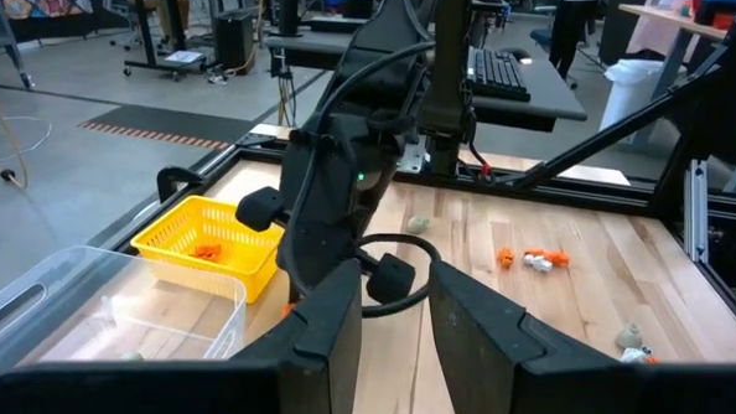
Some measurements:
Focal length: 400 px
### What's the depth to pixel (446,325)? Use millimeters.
90

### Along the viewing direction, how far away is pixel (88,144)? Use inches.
107.7

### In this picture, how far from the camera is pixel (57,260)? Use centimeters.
36.5

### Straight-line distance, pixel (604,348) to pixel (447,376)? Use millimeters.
415

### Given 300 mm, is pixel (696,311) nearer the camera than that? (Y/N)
N

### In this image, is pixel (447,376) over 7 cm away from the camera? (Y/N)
Y

